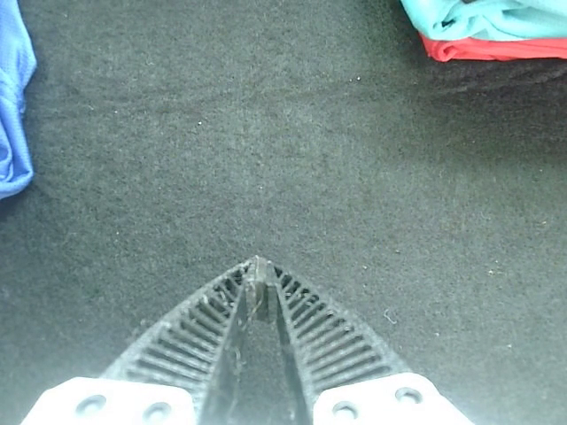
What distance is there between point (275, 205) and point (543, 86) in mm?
122

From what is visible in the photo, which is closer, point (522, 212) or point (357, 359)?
point (357, 359)

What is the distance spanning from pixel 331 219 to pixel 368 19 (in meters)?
0.09

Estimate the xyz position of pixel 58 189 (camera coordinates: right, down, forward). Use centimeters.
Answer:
(-8.9, -0.7, 16.2)

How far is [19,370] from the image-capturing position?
0.14m

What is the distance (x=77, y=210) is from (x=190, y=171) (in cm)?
4.7

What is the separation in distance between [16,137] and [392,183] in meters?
0.15

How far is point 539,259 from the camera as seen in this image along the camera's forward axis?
0.484ft

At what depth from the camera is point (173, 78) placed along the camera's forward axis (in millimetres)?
174

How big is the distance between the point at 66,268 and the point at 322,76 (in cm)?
12.8

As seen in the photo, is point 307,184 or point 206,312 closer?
point 206,312

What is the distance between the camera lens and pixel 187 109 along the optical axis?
0.558 feet

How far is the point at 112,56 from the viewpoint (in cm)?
17.9

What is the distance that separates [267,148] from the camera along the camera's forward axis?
0.537ft

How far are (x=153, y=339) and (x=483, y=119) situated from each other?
0.15 meters

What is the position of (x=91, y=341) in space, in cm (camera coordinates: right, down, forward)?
(-6.8, 4.8, 14.5)

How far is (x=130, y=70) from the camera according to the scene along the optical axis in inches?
6.94

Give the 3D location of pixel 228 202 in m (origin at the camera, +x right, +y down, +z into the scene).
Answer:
(-0.021, -0.002, 0.158)

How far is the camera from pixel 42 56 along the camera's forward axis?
0.590 ft

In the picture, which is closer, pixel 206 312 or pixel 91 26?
pixel 206 312

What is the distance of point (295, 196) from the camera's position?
15.8cm
